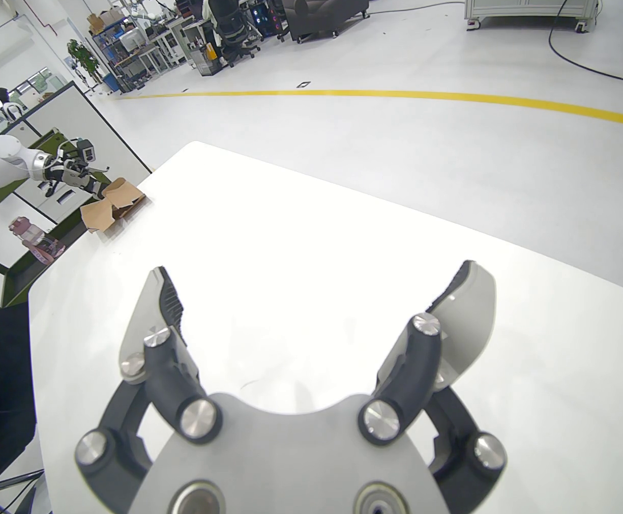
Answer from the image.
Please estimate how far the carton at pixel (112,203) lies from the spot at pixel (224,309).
I'd say 0.46 m.
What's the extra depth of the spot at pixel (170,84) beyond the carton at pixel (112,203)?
2.59 m behind.
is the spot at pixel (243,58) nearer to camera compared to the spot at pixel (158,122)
nope
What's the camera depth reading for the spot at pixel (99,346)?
It's roughly 0.37 m from the lens.
